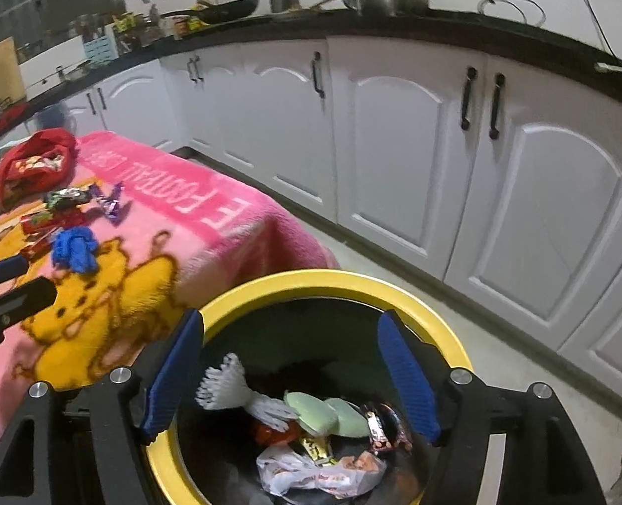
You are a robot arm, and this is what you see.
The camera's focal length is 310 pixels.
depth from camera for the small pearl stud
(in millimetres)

I'd need a view that shows the small pearl stud, and this one doesn't.

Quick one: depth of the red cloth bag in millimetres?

It's roughly 382 millimetres from the lens.

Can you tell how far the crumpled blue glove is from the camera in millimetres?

252 millimetres.

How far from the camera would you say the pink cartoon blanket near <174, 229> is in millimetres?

Around 300 millimetres.

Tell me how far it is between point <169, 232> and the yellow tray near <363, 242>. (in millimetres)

I can't find the yellow tray in this picture.

